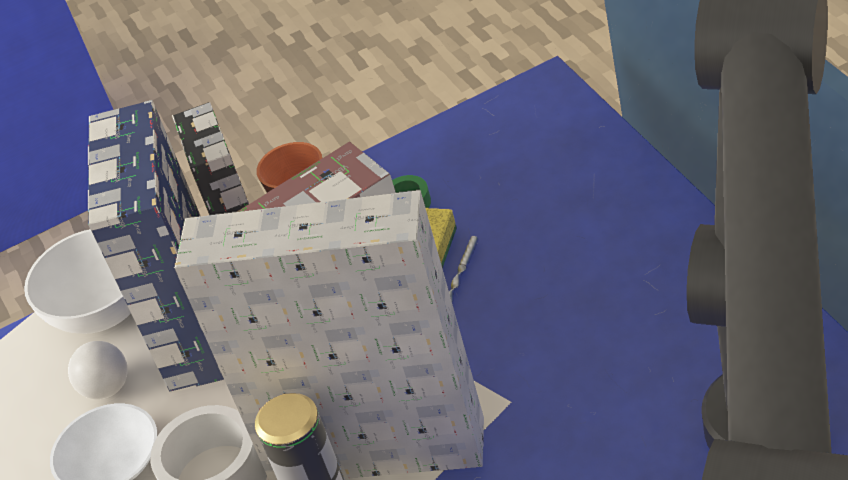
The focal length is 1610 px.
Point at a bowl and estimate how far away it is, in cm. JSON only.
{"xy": [75, 287], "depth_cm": 167.2}
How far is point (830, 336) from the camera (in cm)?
143.8
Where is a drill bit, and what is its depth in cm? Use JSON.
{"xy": [463, 264], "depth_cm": 158.6}
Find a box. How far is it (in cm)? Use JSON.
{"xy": [147, 236], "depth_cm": 141.3}
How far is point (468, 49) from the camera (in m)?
3.29
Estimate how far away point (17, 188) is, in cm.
306.7
